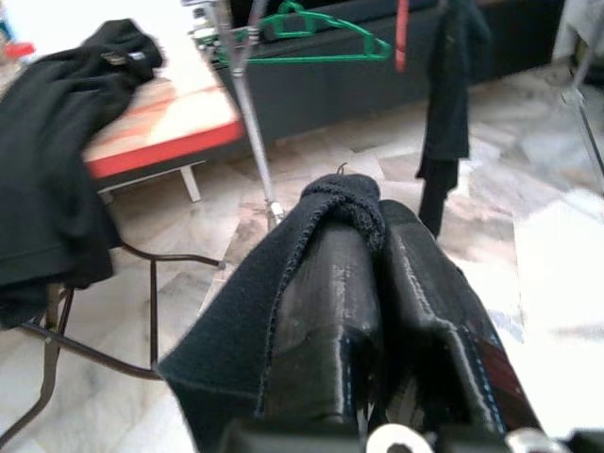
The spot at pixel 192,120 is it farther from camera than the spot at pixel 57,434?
No.
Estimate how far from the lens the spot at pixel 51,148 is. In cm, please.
35 cm.
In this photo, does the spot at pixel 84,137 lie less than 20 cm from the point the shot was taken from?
No.
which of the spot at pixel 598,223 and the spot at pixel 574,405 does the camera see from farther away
The spot at pixel 598,223.
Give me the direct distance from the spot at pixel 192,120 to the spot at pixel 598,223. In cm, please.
139 cm.
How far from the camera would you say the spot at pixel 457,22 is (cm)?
80 cm.
